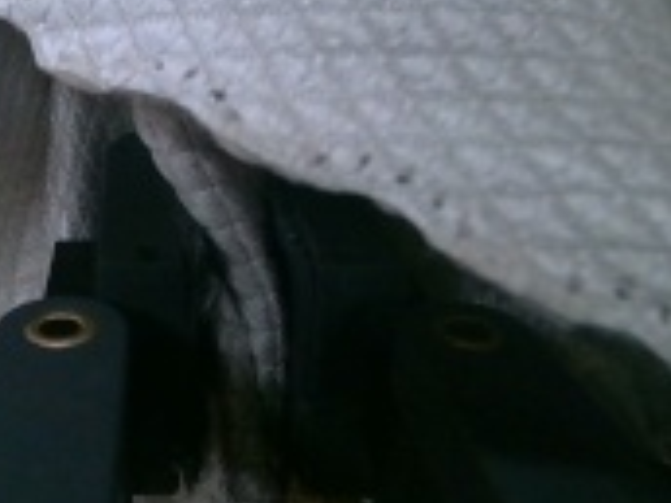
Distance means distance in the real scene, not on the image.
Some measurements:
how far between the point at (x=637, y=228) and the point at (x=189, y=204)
3.9 centimeters
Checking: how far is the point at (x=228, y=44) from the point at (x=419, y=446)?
3.5 centimeters
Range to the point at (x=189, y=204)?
8.3 centimeters
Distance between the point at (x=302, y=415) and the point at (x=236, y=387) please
0.8 centimeters
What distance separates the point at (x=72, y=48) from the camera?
6.8 centimeters
